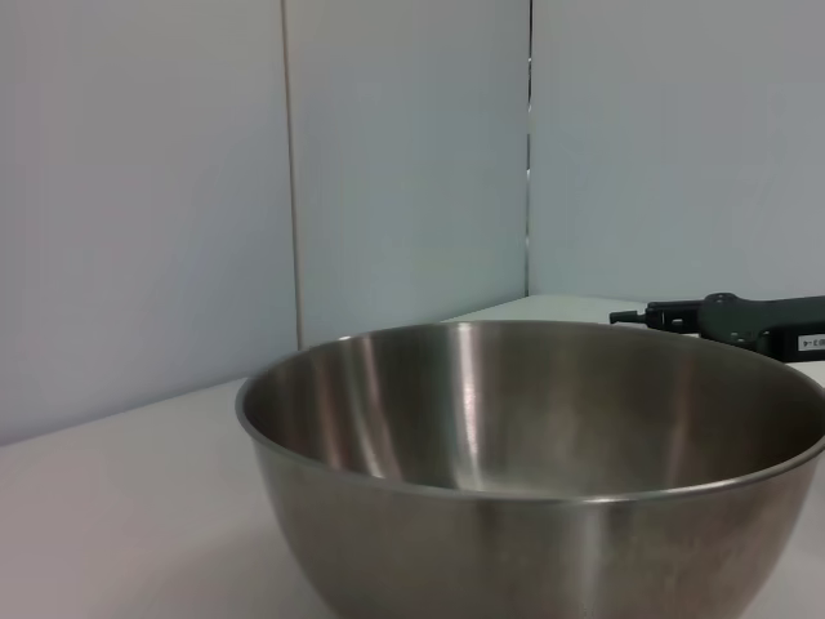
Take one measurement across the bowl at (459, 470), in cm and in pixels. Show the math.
Actual size ≈ 16.4 cm
Opposite edges: (262, 470), (814, 470)
Size in the image = 814 - 262 = 552 px
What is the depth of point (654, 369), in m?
0.376
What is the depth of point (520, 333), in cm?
41.0
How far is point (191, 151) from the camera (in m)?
0.593
